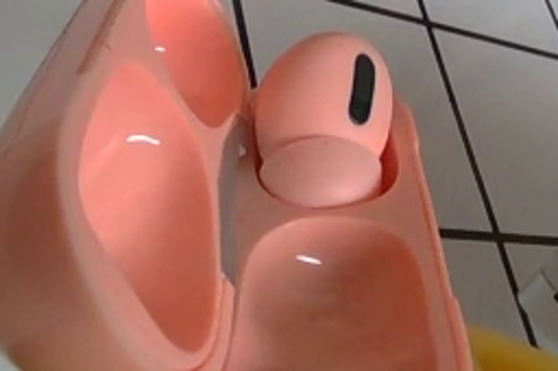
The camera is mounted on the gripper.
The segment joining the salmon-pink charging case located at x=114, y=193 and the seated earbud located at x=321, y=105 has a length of 2.6 cm.
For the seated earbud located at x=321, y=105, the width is 1.5 cm.
